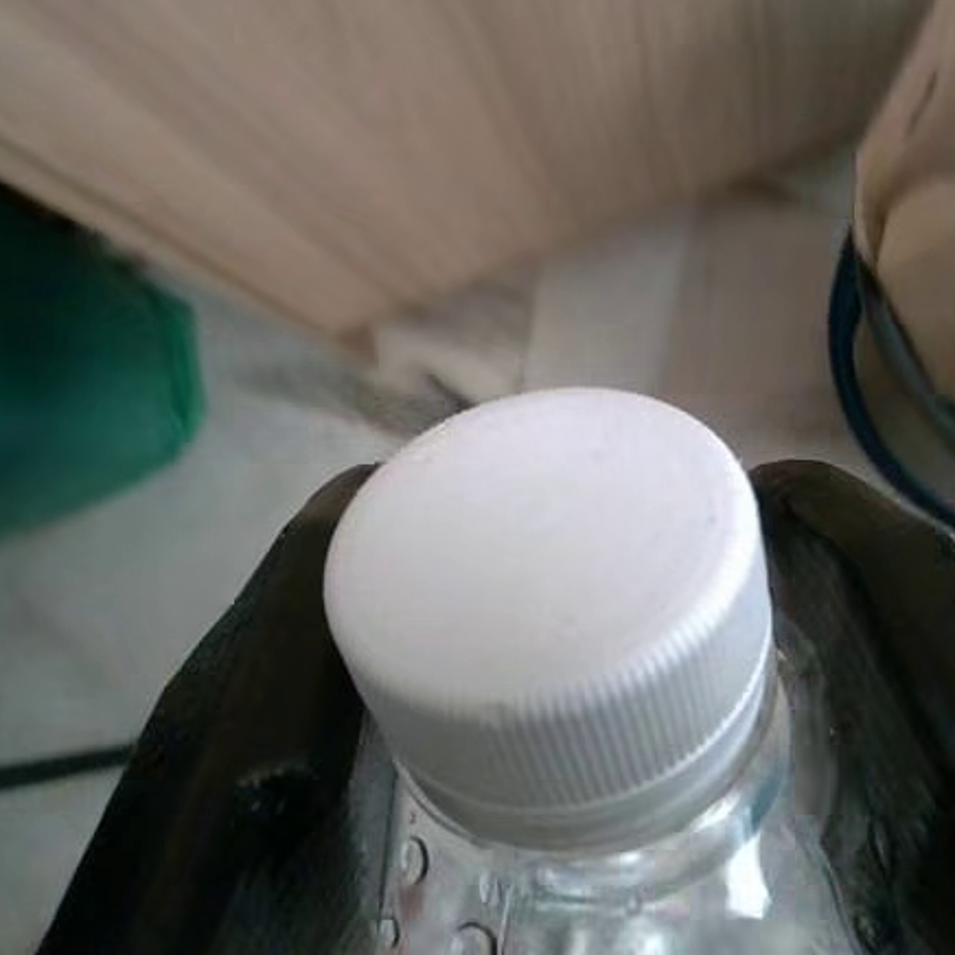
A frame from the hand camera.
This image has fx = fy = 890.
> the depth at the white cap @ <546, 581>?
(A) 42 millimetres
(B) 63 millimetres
(B) 63 millimetres
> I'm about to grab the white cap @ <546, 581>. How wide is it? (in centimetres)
3.1 centimetres
